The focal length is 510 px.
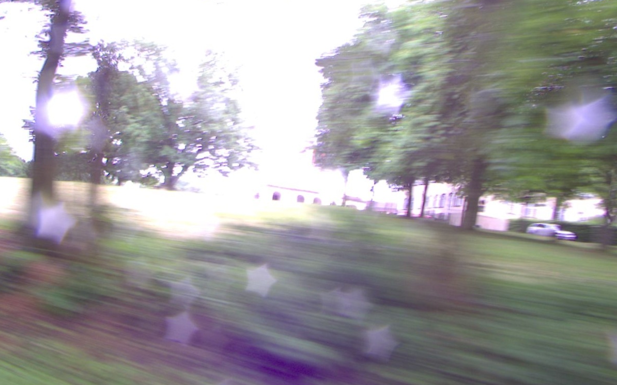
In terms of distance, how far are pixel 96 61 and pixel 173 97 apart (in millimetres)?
61756

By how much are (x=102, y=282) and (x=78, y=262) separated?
42cm

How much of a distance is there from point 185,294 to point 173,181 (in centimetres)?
7558

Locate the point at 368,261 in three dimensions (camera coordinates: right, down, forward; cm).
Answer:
(58, 65, 497)

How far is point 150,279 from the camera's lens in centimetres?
531

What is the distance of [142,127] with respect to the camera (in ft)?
215

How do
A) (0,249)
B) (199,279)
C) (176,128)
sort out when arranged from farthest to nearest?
1. (176,128)
2. (0,249)
3. (199,279)

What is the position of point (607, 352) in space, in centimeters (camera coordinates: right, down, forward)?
(230, 119, 402)

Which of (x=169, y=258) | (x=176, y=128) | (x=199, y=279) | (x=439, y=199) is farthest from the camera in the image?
(x=176, y=128)

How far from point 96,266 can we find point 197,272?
1167mm

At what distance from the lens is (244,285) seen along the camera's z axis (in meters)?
4.72

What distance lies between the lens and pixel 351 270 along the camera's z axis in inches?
191

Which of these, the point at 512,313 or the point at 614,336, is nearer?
the point at 614,336

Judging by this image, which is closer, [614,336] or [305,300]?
[614,336]

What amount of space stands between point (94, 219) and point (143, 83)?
181 centimetres

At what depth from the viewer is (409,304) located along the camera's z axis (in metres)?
4.70

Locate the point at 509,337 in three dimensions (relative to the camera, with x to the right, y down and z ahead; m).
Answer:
(1.61, 1.13, 4.16)

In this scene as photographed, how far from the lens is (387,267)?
16.3 feet

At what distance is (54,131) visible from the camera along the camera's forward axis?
6797 mm

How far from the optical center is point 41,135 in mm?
6361

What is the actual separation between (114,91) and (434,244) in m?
4.11

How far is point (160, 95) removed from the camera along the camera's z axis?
6932 centimetres

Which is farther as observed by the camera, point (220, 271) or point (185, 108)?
point (185, 108)
